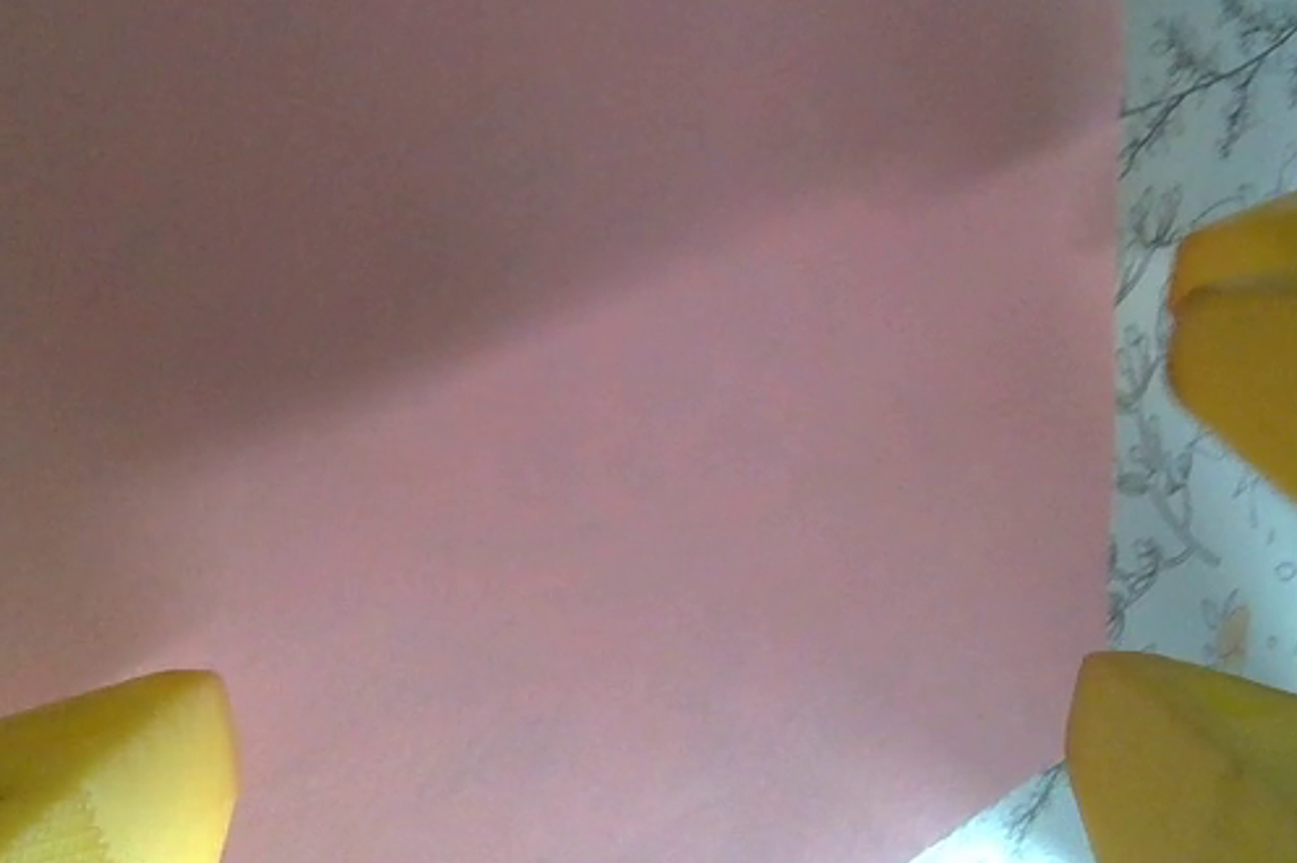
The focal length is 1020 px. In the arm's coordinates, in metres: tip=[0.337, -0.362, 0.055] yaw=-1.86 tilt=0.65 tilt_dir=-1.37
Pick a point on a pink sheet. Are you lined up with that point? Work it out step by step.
Pink sheet: at (451, 207)
Where the gripper would land if it went straight down: (481, 585)
Gap right in the image ≈ -0.002 m
Gap up in the image ≈ 0.046 m
Image right, in the arm's axes = (cos(yaw), sin(yaw)) = (cos(-1.86), sin(-1.86)) = (-0.285, -0.958)
Image up, in the arm's axes = (-sin(yaw), cos(yaw)) = (0.958, -0.285)
Move = gap right * image right + gap up * image up = -0.002 * (-0.285, -0.958) + 0.046 * (0.958, -0.285) = (0.045, -0.011) m
New position = tip + move = (0.337, -0.362) + (0.045, -0.011) = (0.382, -0.373) m
Distance to move = sqrt(0.045^2 + (-0.011)^2) = 0.046 m
Lined up (within 0.02 m)? 0.046 >= 0.02, so no
